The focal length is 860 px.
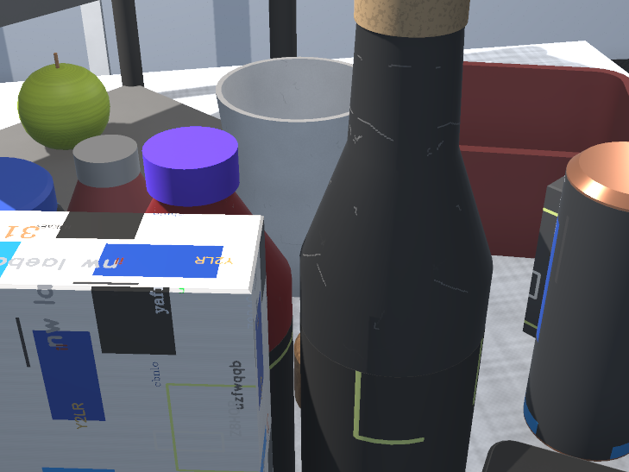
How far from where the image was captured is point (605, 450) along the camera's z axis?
371mm

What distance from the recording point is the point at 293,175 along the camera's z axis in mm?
430

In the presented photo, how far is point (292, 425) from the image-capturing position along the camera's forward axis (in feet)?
1.081

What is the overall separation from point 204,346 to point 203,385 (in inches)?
0.51

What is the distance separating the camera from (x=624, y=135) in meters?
0.553

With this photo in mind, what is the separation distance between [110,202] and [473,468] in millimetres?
205

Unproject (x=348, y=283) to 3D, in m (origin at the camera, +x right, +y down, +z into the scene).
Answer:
(0.010, 0.014, 0.246)

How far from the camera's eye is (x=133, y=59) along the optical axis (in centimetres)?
68.6

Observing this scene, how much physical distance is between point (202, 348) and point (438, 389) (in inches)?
3.30

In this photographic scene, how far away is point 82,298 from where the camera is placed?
0.207 meters

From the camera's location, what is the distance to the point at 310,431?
0.290 metres

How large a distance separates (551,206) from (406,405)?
0.602ft

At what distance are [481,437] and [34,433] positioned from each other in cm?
22.4

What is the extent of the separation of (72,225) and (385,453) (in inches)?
4.77

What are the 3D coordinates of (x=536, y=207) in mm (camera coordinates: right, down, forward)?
(128, -16, 496)

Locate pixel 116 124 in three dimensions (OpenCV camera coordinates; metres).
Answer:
(-0.147, -0.083, 0.637)

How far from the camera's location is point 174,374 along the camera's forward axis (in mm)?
219

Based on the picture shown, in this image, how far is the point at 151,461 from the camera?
9.29 inches
